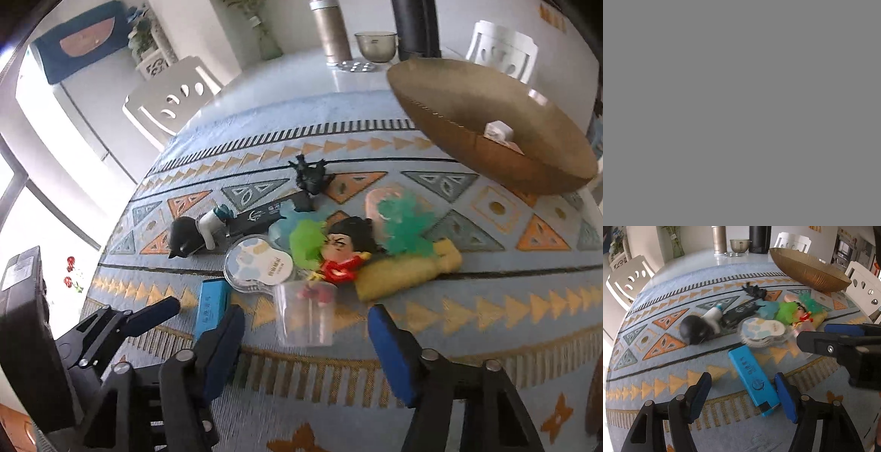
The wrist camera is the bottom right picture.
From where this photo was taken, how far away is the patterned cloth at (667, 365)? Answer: Approximately 0.130 metres.
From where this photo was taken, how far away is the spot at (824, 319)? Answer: Approximately 0.174 metres.
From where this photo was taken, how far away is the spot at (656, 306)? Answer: Approximately 0.214 metres.
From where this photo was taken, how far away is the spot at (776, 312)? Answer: Approximately 0.158 metres.
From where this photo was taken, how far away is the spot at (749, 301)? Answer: Approximately 0.186 metres.
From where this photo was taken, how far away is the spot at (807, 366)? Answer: Approximately 0.128 metres.
